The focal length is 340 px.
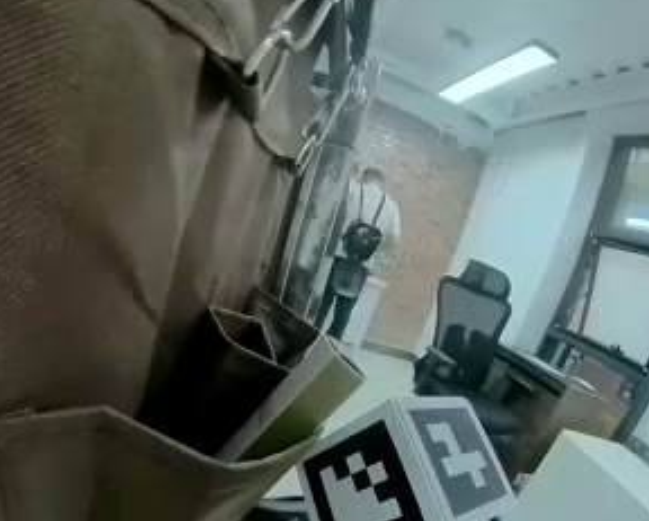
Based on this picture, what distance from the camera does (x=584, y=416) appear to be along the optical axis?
1.511m

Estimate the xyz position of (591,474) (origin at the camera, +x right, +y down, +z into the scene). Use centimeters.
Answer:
(115.3, 76.7, 104.0)

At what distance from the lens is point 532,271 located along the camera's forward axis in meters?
2.561

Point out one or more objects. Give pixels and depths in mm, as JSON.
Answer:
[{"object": "sewn pocket", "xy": [98, 513], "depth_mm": 57}, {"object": "packet", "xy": [312, 402], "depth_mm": 104}]

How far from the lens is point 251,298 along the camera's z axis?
0.250 meters

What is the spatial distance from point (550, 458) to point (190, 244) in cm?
181.8

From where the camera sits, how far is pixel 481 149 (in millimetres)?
3564

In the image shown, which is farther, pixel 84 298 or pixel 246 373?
pixel 246 373

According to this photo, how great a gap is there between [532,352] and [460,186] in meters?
1.830

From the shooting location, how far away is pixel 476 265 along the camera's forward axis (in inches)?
75.88

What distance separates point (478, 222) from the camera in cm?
343.3

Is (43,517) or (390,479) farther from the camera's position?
(390,479)

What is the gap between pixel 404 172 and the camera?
3.524 meters

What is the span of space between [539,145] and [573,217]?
0.843 meters

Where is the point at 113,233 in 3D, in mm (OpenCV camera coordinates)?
(-43, -8, 65)

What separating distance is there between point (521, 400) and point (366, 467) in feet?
6.320

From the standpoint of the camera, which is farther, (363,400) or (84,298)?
(363,400)

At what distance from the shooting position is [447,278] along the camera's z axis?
190.2 centimetres
